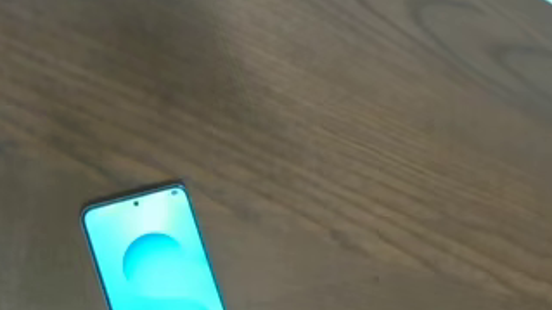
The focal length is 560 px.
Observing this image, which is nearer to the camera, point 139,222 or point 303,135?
point 139,222

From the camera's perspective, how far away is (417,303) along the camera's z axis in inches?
17.69

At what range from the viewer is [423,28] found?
1.763 ft

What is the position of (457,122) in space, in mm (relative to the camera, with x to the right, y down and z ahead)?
(173, -31, 525)

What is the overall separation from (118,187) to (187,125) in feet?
0.218

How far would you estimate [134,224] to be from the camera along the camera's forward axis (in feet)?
1.198

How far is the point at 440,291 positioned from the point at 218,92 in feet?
0.806

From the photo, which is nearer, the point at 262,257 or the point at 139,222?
the point at 139,222

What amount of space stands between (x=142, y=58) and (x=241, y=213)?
0.421 feet

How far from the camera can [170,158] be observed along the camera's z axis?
39.5cm

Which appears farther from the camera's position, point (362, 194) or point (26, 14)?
point (362, 194)

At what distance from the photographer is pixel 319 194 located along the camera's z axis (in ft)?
1.435

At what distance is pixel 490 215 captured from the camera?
20.12 inches

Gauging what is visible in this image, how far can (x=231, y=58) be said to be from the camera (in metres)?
0.438

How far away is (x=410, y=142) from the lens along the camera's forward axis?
493 mm

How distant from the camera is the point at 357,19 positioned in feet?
1.652

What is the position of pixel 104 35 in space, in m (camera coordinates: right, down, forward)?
(-0.115, -0.080, 0.400)

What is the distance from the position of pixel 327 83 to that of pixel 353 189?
0.297ft

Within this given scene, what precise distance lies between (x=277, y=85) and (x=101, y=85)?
0.132 meters

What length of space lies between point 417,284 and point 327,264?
0.288ft

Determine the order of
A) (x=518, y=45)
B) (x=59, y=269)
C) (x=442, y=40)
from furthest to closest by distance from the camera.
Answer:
(x=518, y=45), (x=442, y=40), (x=59, y=269)

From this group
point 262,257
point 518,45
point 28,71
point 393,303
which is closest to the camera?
point 28,71

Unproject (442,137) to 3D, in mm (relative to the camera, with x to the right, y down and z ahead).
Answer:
(154, -16, 511)
